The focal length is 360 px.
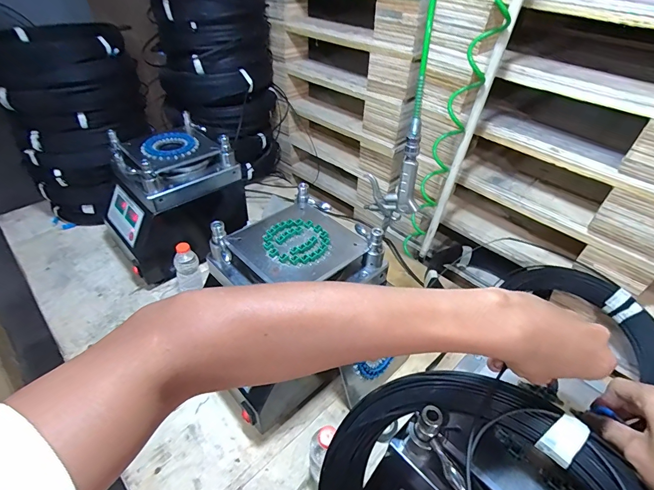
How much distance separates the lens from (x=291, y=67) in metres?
1.173

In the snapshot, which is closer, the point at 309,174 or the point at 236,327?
the point at 236,327

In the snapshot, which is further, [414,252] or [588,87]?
[414,252]

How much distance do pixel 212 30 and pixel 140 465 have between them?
0.977 m

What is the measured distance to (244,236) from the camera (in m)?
0.572

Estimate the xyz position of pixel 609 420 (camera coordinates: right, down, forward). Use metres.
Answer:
(0.257, 0.159, 0.326)

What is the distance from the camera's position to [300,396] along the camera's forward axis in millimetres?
644

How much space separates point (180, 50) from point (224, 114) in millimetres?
209

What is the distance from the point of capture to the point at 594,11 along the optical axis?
584 millimetres

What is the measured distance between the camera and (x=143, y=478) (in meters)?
0.551

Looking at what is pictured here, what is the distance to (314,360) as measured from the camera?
245mm

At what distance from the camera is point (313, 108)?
124.4 centimetres

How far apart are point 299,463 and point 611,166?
0.754 metres

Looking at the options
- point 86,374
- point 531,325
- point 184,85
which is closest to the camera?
point 86,374

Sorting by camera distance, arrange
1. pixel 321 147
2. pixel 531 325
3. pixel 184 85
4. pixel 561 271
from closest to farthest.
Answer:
pixel 531 325 → pixel 561 271 → pixel 184 85 → pixel 321 147

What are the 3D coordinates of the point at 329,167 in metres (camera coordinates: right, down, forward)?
(0.011, -0.277, 1.271)

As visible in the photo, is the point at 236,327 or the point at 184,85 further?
the point at 184,85

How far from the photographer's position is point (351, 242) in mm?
572

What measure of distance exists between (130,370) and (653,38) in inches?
42.54

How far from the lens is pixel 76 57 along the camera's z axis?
0.775m

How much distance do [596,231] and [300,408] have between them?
26.09 inches

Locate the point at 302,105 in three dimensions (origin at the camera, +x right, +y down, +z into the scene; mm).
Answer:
(-83, -475, 1221)

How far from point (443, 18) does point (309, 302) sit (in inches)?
29.76
